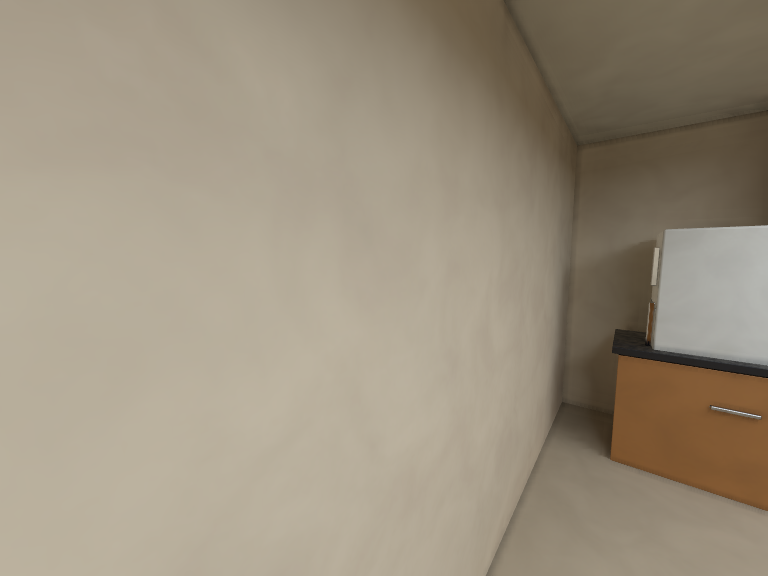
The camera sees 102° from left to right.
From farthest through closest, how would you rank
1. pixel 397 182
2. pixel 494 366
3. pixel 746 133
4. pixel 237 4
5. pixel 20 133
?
pixel 746 133 → pixel 494 366 → pixel 397 182 → pixel 237 4 → pixel 20 133

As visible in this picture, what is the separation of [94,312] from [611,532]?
2.58 m

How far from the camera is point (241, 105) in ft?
1.50

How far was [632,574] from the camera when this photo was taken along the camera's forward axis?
1554 millimetres

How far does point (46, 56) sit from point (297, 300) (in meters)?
0.40

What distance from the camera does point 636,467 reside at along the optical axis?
2.30 metres

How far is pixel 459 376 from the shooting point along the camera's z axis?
114.2 centimetres

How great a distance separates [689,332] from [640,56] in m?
1.75

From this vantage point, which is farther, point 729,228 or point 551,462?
point 551,462

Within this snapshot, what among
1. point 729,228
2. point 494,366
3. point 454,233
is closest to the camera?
point 454,233

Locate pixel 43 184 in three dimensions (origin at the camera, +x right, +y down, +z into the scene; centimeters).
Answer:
(-33.8, -10.3, 30.8)

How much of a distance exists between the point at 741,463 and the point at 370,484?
8.749ft

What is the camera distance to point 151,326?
38.6cm

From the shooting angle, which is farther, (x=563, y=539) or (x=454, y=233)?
(x=563, y=539)

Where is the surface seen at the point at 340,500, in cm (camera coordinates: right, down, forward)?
(-9.5, 46.5, 67.8)

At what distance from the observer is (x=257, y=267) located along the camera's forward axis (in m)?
0.49

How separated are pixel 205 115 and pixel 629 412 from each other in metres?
3.01

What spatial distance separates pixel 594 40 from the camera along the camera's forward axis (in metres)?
1.50

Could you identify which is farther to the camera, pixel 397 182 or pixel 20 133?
pixel 397 182

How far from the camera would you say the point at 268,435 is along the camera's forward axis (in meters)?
0.53

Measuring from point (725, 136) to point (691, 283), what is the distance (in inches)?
53.04

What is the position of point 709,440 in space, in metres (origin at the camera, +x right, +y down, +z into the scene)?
(2.144, 1.004, 2.043)

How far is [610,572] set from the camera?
156.5 centimetres
